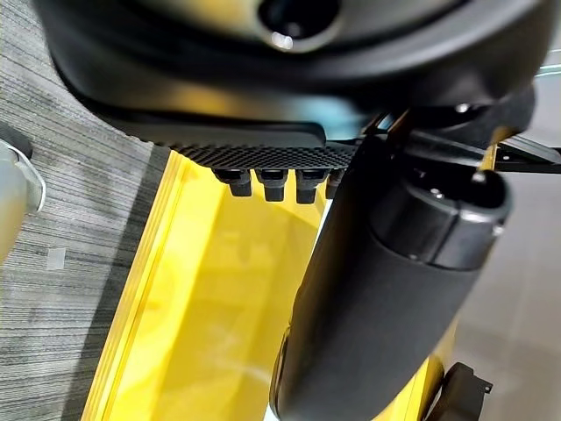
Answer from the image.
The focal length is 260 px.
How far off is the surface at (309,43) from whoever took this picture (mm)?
39 millimeters
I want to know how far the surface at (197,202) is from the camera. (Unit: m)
0.434 meters
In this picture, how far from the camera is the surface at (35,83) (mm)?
416 millimeters
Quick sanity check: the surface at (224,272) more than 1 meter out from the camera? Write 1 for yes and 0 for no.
0
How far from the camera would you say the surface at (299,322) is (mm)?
64 millimeters
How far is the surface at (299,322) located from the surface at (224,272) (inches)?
17.0 inches
